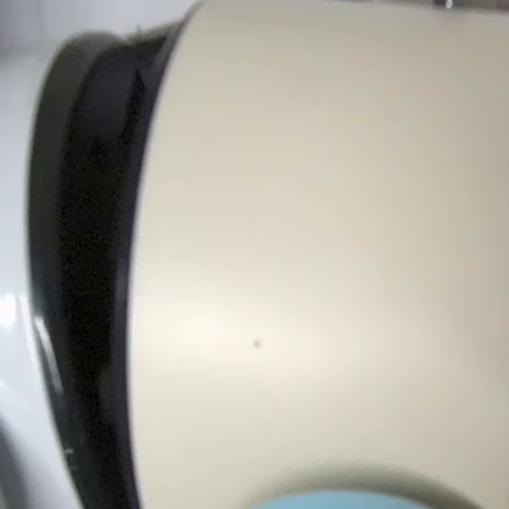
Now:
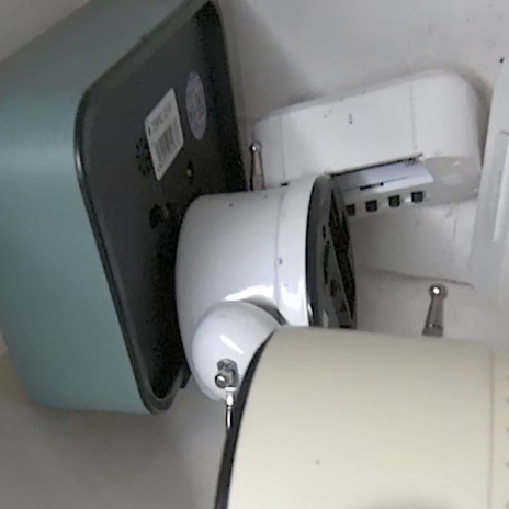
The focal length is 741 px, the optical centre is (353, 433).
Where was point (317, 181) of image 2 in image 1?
[81, 43]
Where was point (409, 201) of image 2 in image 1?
hidden
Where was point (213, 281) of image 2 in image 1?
out of view
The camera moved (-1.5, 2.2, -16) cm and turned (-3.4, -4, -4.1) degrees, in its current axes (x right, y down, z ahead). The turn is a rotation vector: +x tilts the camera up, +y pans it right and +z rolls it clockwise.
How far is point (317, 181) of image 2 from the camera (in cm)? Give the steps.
Same point in image 1: (81, 43)
Lens distortion: small, but non-square pixels can throw off triangulation
Depth by eye ≈ 26.6 cm
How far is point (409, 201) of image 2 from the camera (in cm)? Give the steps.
Same point in image 1: hidden, so can't triangulate
Depth by eye ≈ 30.8 cm
